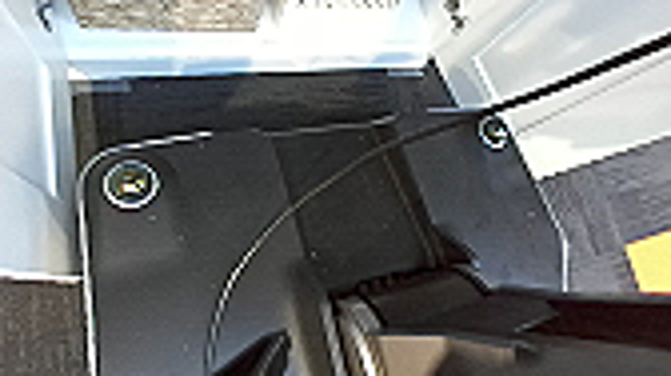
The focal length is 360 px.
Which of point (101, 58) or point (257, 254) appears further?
point (101, 58)

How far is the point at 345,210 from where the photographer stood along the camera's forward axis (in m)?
0.510

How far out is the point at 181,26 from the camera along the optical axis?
58.6 centimetres

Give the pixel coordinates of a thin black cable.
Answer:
(301, 202)

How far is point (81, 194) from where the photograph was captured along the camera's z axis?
1.255 feet

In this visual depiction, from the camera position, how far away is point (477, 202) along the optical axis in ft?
1.798

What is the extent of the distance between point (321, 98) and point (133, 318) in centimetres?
61.3

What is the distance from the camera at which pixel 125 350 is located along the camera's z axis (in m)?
0.348

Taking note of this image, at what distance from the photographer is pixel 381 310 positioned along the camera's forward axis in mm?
360

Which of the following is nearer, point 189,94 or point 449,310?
point 449,310

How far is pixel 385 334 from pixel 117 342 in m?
0.260

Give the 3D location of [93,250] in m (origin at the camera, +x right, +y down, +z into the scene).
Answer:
(-0.246, 0.054, 0.369)

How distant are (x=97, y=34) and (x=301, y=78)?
394mm

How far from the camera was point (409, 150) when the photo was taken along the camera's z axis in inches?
21.50

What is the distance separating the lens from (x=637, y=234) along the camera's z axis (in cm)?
109.5

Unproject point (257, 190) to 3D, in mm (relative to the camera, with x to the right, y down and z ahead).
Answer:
(-92, -10, 447)

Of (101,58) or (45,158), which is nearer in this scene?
(45,158)

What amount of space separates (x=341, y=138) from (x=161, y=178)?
0.893ft
